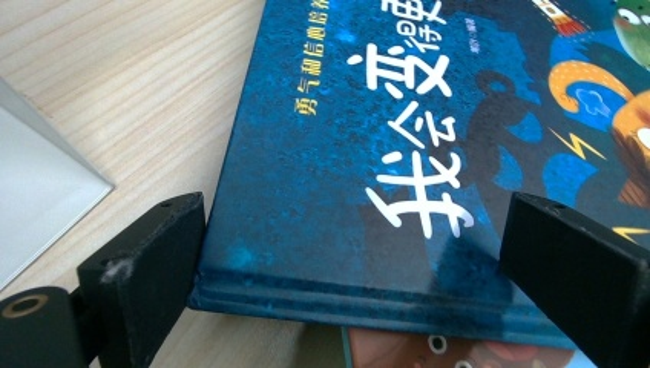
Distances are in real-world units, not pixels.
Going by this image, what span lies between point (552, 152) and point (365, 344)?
0.324 ft

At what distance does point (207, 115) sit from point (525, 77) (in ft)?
0.47

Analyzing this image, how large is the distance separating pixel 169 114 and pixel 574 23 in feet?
0.70

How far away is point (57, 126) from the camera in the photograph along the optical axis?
0.13 m

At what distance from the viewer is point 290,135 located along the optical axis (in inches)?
4.10

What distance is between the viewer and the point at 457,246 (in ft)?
0.31

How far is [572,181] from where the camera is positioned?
0.12 metres

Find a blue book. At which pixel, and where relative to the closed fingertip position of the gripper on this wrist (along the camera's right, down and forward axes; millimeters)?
(345, 154), offset (-3, -17, -10)

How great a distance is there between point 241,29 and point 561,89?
158 millimetres

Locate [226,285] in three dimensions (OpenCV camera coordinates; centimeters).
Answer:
(-2.5, 2.6, 8.4)

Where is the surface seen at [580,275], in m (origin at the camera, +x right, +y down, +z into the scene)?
(0.052, 0.019, 0.067)

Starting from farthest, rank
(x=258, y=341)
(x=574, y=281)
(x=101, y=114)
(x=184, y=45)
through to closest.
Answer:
(x=184, y=45), (x=101, y=114), (x=258, y=341), (x=574, y=281)

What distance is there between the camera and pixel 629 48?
0.18 m

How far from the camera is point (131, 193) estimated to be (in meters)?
0.13

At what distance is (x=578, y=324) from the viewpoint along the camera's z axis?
0.07 metres

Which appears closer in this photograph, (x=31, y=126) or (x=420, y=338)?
(x=420, y=338)

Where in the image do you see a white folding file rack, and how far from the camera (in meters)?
[37, 190], 0.121 meters

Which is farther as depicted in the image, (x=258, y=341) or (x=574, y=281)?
(x=258, y=341)

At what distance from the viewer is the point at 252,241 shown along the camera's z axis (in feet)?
0.28
